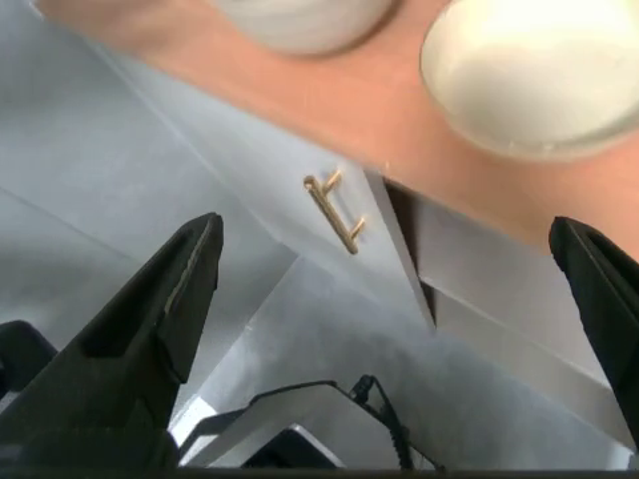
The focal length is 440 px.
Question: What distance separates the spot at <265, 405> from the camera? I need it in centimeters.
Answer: 95.7 centimeters, roughly.

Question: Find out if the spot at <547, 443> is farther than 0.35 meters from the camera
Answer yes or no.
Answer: yes

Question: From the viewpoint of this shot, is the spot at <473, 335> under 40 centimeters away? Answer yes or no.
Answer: no

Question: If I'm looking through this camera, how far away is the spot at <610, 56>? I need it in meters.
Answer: Somewhere near 0.244 meters.

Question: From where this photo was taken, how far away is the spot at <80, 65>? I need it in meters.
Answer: Roughly 0.568 meters from the viewpoint.

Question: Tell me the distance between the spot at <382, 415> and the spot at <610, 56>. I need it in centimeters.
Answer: Somewhere around 82.8 centimeters.

